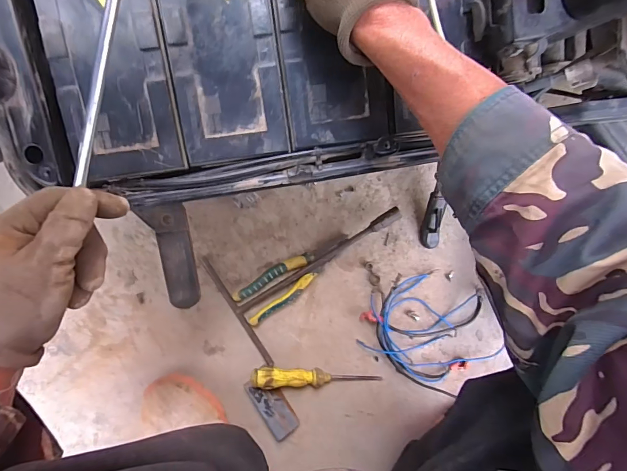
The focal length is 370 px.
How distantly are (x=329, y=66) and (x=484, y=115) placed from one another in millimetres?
161

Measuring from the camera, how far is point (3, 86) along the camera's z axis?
0.962 feet

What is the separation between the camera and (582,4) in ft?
0.981

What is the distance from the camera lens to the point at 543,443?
22.1 cm

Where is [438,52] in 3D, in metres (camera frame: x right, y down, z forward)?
(0.087, -0.128, 0.259)

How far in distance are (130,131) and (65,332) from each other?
0.377 meters

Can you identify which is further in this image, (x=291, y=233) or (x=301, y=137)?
(x=291, y=233)

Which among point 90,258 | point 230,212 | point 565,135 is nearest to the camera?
point 565,135

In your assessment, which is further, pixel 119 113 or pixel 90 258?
pixel 119 113

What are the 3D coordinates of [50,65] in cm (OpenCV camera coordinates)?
(-22.5, -14.6, 31.8)

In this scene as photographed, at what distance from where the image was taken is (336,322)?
23.30 inches

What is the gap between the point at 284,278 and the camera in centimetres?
56.8

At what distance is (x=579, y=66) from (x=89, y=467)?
524 millimetres

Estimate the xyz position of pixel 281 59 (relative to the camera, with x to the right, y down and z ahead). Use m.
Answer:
(-0.030, -0.164, 0.345)

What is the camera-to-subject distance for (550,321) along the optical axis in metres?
0.244

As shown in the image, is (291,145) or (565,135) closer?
(565,135)

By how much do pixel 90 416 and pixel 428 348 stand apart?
53.4 cm

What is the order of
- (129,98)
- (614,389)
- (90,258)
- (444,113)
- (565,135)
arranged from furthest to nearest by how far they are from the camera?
1. (129,98)
2. (90,258)
3. (444,113)
4. (565,135)
5. (614,389)

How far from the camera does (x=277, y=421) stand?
56.2cm

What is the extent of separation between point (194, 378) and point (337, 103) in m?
0.448

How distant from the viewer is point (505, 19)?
0.333 meters

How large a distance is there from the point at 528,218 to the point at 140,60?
337 millimetres

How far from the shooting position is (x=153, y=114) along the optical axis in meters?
0.338
